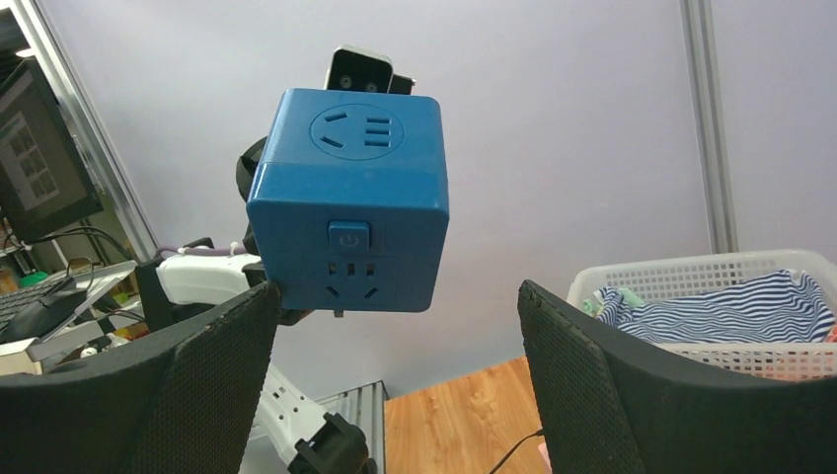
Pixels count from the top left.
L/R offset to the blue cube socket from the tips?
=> Roughly 14 mm to the left.
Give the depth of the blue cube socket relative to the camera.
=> I'd estimate 122 mm.
